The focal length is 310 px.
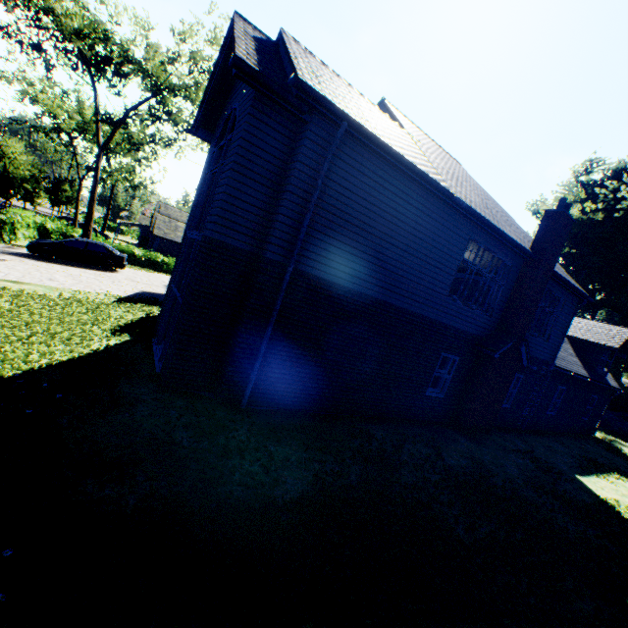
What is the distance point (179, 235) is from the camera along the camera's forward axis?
35406 millimetres

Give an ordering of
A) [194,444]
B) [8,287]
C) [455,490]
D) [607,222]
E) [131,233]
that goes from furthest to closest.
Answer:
[131,233], [607,222], [8,287], [455,490], [194,444]

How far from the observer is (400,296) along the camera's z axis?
9164 mm

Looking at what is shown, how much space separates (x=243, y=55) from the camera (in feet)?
19.4

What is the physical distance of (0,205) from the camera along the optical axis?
41.2 meters

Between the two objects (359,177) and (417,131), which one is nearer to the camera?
(359,177)

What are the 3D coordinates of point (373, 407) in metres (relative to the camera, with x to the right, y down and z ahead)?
(1.86, 2.93, 9.83)

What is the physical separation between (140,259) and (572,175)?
58.6m

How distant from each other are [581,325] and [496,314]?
42.8 ft

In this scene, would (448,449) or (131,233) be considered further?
(131,233)

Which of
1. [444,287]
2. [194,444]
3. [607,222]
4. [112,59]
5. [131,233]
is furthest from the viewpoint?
[131,233]

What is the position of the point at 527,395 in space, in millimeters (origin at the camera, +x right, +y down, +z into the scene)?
(9999, 3839, 14711)

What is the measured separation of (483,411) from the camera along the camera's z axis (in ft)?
39.2

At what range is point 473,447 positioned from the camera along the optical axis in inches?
402

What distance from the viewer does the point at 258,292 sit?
7035mm

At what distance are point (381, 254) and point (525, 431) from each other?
13.3m

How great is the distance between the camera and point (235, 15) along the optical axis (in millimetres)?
7473

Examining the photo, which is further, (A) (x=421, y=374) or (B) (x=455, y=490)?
(A) (x=421, y=374)

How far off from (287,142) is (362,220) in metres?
2.48

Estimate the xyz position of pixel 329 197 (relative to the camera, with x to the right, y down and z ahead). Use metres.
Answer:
(0.35, -2.69, 7.27)

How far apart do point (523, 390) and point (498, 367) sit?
411cm

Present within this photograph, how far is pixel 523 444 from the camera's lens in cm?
1267

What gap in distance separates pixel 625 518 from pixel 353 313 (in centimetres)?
989
